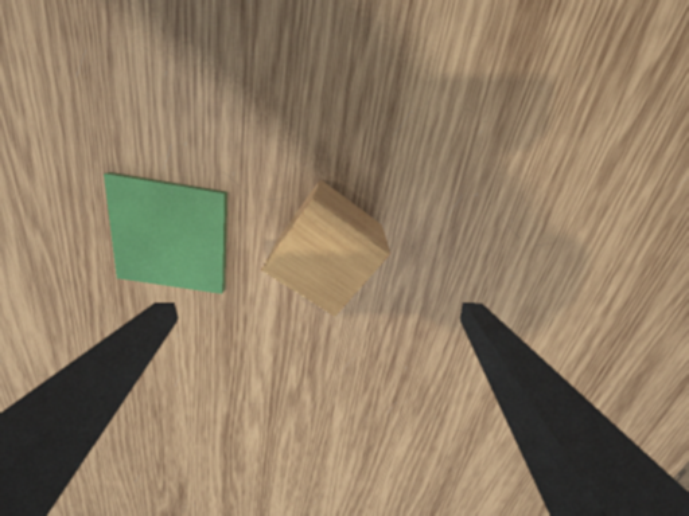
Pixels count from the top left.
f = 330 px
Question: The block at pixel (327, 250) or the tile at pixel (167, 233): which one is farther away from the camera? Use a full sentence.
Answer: Of the block at pixel (327, 250) and the tile at pixel (167, 233), the one sitting further away is the tile.

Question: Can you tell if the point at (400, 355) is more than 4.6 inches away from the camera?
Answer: Yep

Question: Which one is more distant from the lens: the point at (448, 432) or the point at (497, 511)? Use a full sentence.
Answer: Given the point at (448, 432) and the point at (497, 511), the farther one from the lens is the point at (497, 511).

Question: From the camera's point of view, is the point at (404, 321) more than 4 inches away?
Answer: Yep

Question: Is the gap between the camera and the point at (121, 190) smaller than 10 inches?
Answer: Yep

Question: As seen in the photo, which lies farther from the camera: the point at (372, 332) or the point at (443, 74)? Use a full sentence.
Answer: Given the point at (372, 332) and the point at (443, 74), the farther one from the lens is the point at (372, 332).

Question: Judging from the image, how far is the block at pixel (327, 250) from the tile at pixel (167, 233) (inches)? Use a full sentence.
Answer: The straight-line distance between the block at pixel (327, 250) and the tile at pixel (167, 233) is 4.1 inches.

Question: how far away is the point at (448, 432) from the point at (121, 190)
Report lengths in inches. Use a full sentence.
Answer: The point at (448, 432) lies at a distance from the point at (121, 190) of about 11.4 inches.

